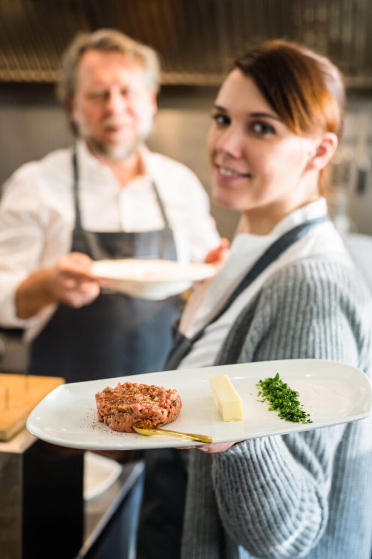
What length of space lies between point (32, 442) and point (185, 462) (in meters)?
0.34

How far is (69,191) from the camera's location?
218 centimetres

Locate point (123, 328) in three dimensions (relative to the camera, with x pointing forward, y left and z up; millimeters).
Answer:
(2145, 236, -185)

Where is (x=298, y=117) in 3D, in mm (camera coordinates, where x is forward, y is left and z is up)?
(1072, -213, 307)

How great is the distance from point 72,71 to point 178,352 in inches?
58.3

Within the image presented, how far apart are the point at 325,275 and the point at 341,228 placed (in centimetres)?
192

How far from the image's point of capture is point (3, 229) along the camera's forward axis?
6.83ft

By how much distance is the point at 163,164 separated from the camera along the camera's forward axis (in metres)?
2.42

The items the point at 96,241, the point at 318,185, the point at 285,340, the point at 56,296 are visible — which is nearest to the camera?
the point at 285,340

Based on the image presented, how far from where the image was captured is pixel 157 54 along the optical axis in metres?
2.72

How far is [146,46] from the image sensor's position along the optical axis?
104 inches

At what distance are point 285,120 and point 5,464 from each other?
2.70ft

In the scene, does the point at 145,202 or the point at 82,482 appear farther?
the point at 145,202

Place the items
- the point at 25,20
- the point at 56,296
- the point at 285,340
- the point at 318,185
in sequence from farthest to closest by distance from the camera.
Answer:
the point at 25,20
the point at 56,296
the point at 318,185
the point at 285,340

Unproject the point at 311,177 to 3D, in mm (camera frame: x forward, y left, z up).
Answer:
(1180, -262, 213)

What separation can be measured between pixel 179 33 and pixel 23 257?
53.0 inches

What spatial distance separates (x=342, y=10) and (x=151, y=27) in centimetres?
86

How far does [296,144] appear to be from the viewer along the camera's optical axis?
1097 millimetres

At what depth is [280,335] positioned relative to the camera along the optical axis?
0.92 metres

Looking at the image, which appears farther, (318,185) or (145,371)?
(145,371)

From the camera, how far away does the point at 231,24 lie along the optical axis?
260cm

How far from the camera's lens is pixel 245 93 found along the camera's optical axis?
1109mm
